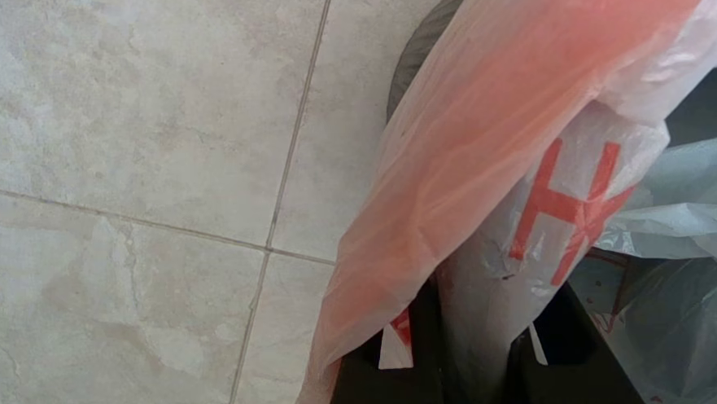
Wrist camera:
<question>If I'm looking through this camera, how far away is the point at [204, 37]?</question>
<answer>13.1 in</answer>
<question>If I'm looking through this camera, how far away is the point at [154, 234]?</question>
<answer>14.1 in</answer>
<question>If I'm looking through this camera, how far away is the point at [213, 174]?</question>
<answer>13.9 in</answer>
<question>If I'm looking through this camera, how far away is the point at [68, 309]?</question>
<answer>14.5 in</answer>
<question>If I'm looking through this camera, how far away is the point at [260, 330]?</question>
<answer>15.0 in</answer>
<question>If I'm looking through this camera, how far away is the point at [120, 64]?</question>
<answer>13.1 in</answer>
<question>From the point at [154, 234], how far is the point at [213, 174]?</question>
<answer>2.2 in</answer>
